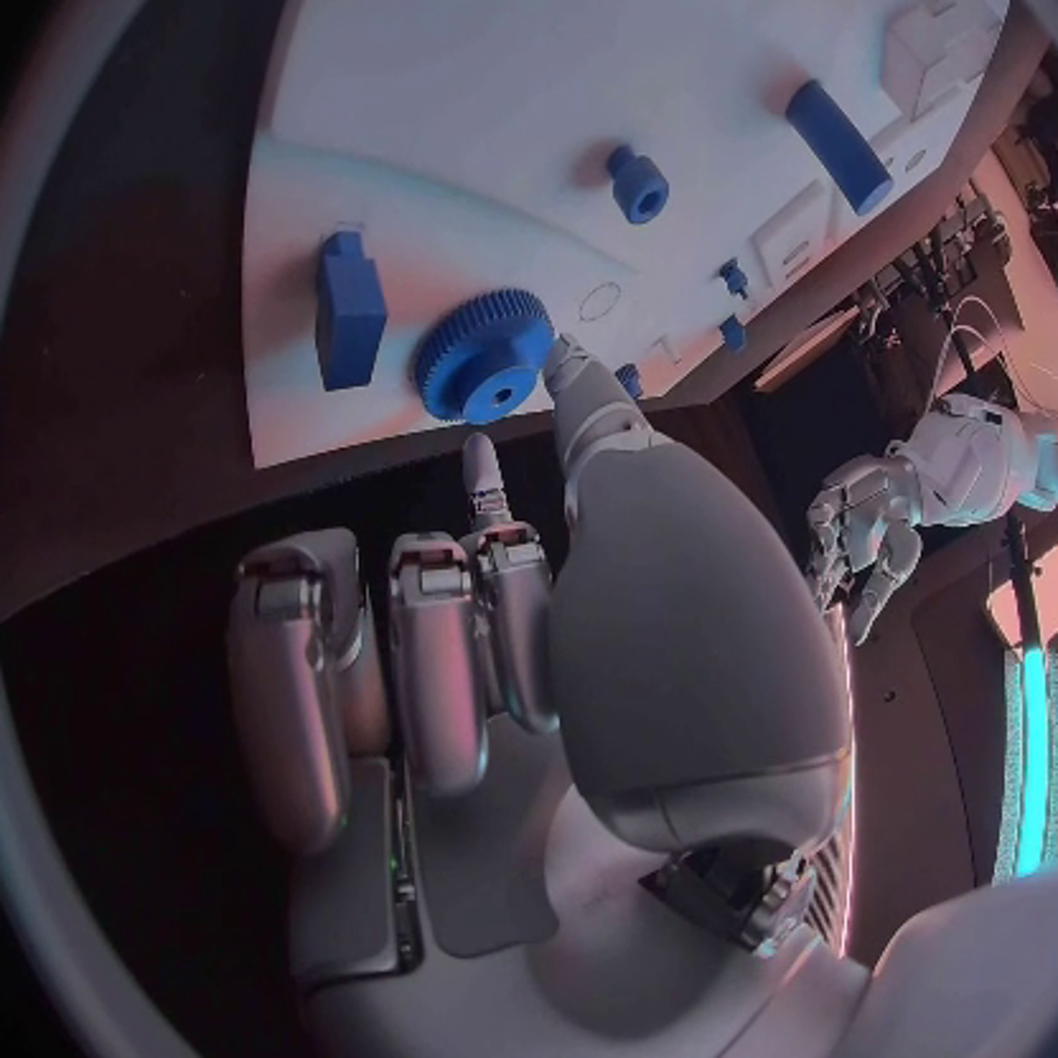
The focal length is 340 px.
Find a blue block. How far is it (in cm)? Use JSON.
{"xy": [352, 311], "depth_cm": 6.0}
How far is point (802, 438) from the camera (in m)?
2.167
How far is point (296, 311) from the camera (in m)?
0.070
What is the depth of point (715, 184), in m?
0.109
